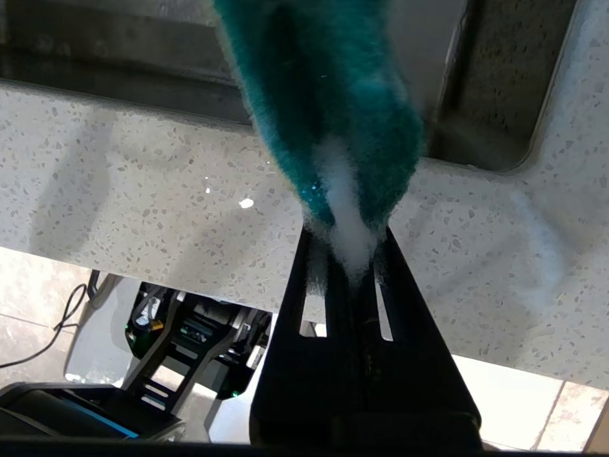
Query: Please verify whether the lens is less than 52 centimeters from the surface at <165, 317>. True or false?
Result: false
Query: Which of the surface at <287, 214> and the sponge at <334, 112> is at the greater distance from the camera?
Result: The surface at <287, 214> lies farther out.
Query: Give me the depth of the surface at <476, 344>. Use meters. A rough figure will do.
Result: Its depth is about 0.23 meters.
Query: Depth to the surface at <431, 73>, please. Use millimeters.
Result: Somewhere near 369 millimeters.
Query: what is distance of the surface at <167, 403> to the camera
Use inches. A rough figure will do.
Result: Roughly 32 inches.
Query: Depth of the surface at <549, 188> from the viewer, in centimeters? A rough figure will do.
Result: Maybe 20 centimeters.
